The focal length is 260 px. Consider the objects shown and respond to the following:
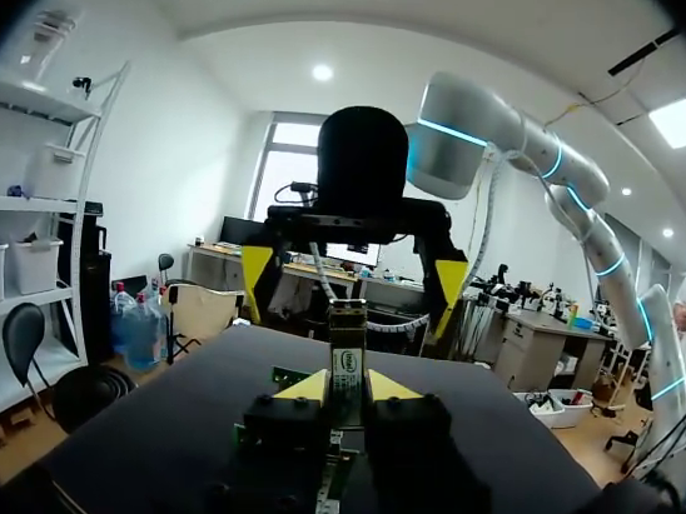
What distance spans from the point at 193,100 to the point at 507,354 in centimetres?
363.2

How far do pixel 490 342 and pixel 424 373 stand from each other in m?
1.912

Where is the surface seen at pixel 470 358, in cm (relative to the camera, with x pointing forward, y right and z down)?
(227.9, 127.7, 100.1)

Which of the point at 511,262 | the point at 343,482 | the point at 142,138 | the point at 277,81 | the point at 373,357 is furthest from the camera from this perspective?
the point at 511,262

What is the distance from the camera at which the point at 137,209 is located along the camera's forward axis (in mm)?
1726

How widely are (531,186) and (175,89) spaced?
4.125 m

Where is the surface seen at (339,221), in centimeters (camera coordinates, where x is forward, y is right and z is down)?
(19.5, -0.2, -2.6)

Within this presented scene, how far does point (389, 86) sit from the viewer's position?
82.58 inches

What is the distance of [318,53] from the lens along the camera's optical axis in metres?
1.738

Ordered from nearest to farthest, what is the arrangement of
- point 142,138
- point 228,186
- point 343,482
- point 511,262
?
point 343,482, point 142,138, point 511,262, point 228,186

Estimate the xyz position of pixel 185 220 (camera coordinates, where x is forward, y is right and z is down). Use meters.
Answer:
(2.439, -1.673, -0.410)

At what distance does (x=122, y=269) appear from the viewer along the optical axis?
164.8cm

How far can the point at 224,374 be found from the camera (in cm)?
38.3

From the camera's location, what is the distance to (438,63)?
1.555m

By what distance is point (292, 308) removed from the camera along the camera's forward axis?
3006mm

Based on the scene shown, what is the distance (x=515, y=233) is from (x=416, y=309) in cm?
158.4

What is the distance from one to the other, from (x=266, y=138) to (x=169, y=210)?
1655 millimetres

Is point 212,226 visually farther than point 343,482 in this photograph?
Yes

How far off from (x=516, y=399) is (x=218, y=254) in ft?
8.497

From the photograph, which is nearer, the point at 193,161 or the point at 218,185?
the point at 193,161

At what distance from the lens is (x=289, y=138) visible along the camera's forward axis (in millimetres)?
3213

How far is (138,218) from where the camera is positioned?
175.8cm

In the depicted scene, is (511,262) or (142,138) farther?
(511,262)
